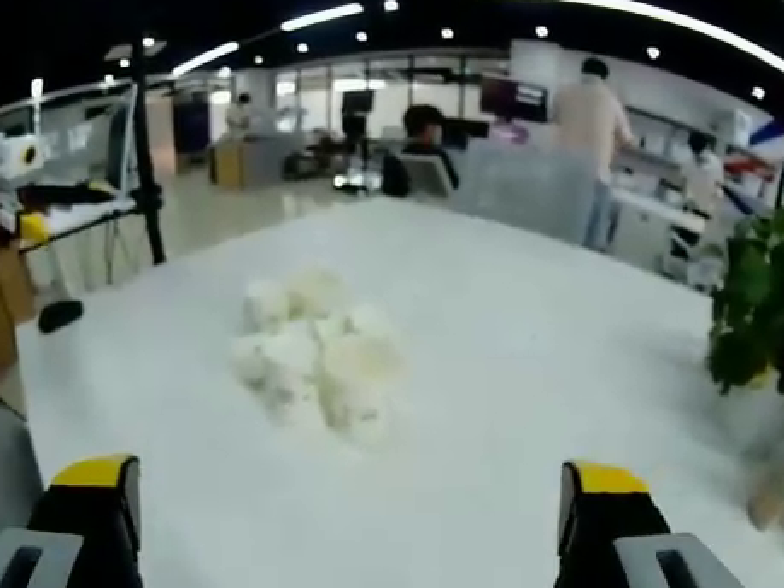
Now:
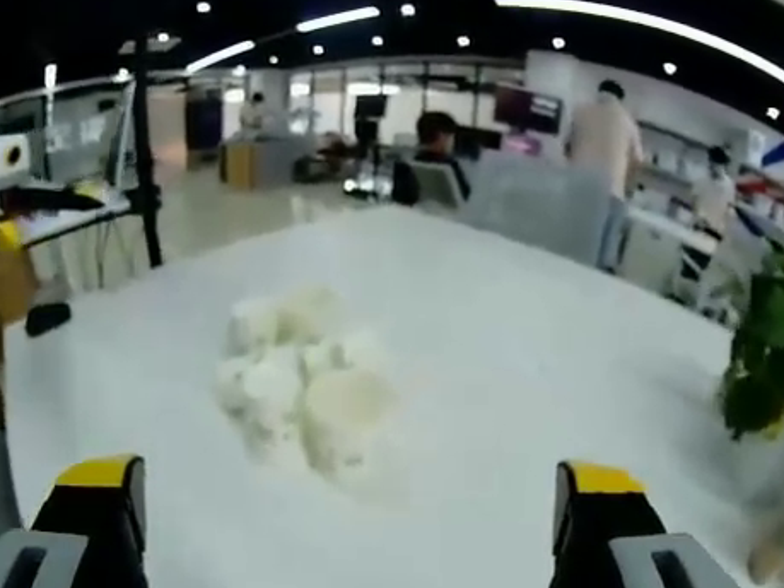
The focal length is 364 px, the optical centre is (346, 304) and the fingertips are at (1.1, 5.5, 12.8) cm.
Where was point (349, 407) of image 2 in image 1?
[362, 365]
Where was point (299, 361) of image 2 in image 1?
[313, 332]
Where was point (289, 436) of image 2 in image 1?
[309, 397]
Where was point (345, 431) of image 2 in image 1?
[360, 387]
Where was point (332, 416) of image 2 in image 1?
[347, 374]
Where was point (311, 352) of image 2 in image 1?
[322, 325]
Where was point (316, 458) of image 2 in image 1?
[333, 418]
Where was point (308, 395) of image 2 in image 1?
[324, 360]
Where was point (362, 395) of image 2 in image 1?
[373, 357]
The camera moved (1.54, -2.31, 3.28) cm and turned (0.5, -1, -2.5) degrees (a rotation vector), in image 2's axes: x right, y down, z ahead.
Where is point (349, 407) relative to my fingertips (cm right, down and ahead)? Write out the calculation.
Match in image 1: (362, 365)
Lens distortion: small
With the camera's turn undone = (362, 365) rotated by (-0.5, 1, 2.5) degrees = (366, 369)
Shift in y = 369 - 407 = -38 px
Pixels from centre = 369 - 304 = 65 px
Depth = (focal length * move down - pixels from centre * move ahead) / shift = (364 * (-2.31) - 65 * 3.28) / (-38) = (-840.84 - 213.2) / (-38) = -1054.04 / (-38) = 27.7 cm
Right of the camera ≈ 0.2 cm
Down from the camera ≈ 8.0 cm
Offset = (right, down, depth) - fingertips = (0.2, 8.0, 27.7) - (1.1, 5.5, 12.8) = (-0.9, 2.5, 14.9) cm
Is that point where the fingertips would close? no
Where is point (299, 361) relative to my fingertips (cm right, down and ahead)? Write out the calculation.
Match in image 1: (313, 332)
Lens distortion: small
With the camera's turn undone = (313, 332) rotated by (-0.5, 1, 2.5) degrees = (318, 334)
Shift in y = 334 - 361 = -27 px
Pixels from centre = 334 - 304 = 30 px
Depth = (focal length * move down - pixels from centre * move ahead) / shift = (364 * (-2.31) - 30 * 3.28) / (-27) = (-840.84 - 98.4) / (-27) = -939.24 / (-27) = 34.8 cm
Right of the camera = (x - centre x) * depth / focal length = (299 - 346) * 34.8 / 364 = -4.5 cm
Down from the camera = (y - centre y) * depth / focal length = (361 - 304) * 34.8 / 364 = 5.4 cm
Offset = (right, down, depth) - fingertips = (-4.5, 5.4, 34.8) - (1.1, 5.5, 12.8) = (-5.6, -0.1, 22.0) cm
Is that point where the fingertips would close? no
